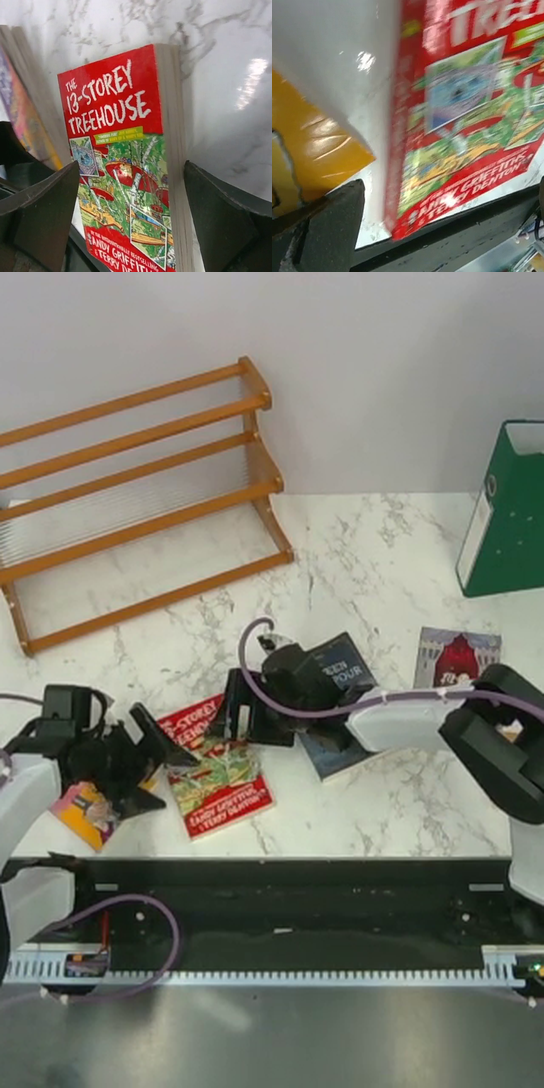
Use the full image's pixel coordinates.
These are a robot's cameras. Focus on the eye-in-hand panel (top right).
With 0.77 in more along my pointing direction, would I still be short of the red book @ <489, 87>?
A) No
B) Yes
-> B) Yes
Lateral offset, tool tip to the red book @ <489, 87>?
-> 0.7 in to the right
